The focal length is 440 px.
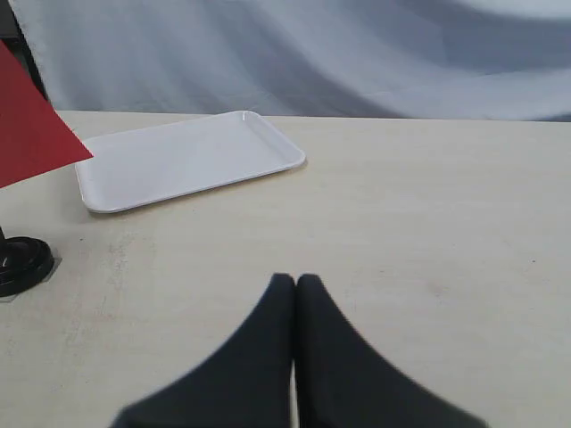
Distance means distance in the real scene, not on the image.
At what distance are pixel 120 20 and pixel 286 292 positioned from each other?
115.6cm

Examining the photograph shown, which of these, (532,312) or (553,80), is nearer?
(532,312)

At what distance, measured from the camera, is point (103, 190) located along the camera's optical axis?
501 mm

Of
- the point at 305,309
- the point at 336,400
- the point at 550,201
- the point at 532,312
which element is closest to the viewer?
the point at 336,400

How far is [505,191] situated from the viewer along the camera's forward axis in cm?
49.7

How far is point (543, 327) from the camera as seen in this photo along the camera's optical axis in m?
0.338

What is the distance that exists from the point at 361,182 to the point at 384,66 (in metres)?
0.701

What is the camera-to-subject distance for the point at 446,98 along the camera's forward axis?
116.7 cm

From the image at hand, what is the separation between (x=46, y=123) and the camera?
0.386m

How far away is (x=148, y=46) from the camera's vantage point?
112.6cm

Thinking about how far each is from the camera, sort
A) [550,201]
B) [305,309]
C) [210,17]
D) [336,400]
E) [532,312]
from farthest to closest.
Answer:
[210,17] → [550,201] → [532,312] → [305,309] → [336,400]

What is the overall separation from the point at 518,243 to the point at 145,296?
34.4 cm

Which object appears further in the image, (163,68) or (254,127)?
(163,68)

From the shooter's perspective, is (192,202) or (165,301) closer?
(165,301)

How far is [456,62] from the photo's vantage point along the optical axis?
44.18 inches

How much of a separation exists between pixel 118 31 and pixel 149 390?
1026 millimetres

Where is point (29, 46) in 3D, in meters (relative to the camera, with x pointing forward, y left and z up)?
(1.127, 0.646, 0.379)

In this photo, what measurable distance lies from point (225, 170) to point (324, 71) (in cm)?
68.3

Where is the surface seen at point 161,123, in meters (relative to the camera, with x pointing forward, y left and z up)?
(0.657, 0.184, 0.108)

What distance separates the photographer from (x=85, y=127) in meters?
0.643

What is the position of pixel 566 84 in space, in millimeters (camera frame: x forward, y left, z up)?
(1158, -735, 292)

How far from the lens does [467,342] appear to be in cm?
32.7

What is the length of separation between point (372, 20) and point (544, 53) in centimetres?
44.5
